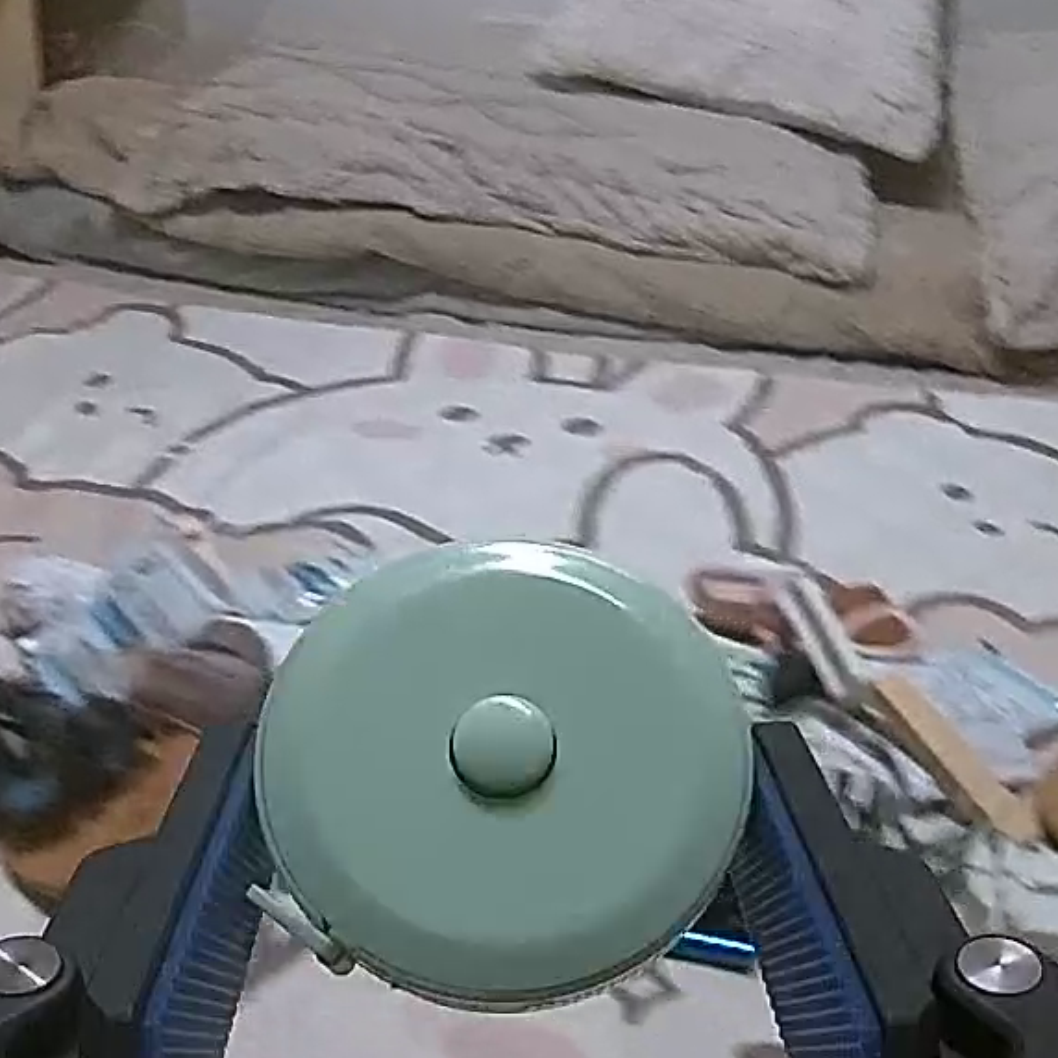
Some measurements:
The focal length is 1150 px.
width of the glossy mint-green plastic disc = 47 mm.
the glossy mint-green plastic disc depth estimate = 105 mm.
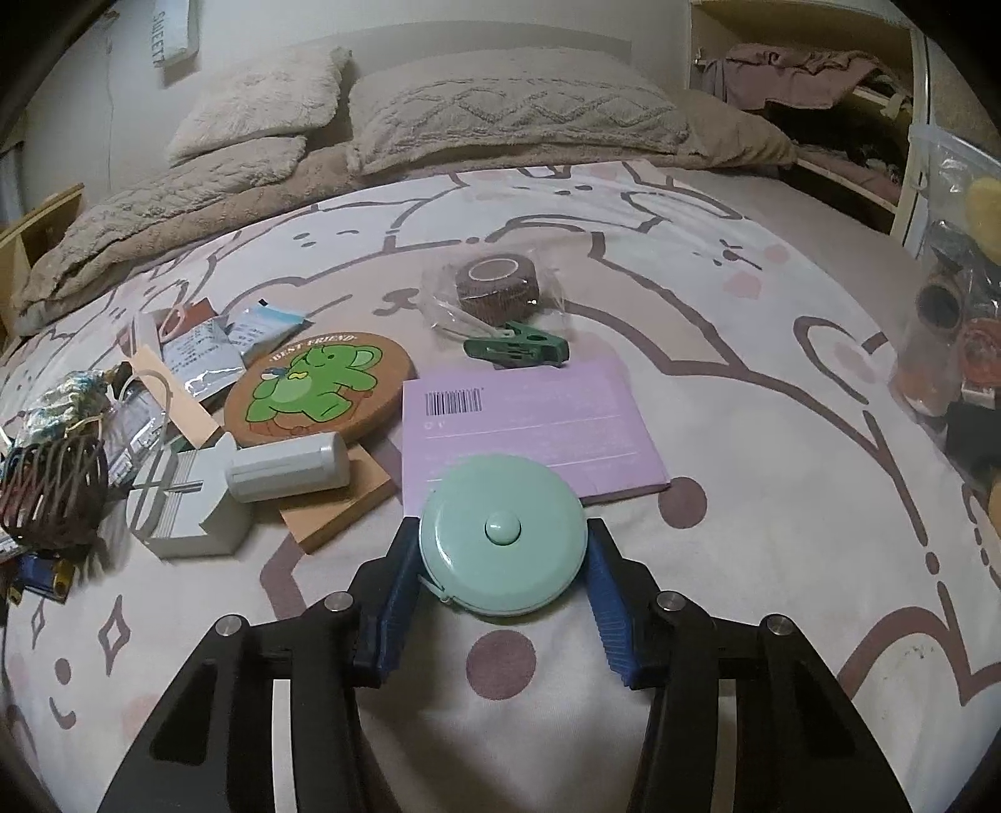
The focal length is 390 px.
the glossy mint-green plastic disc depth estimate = 106 mm.
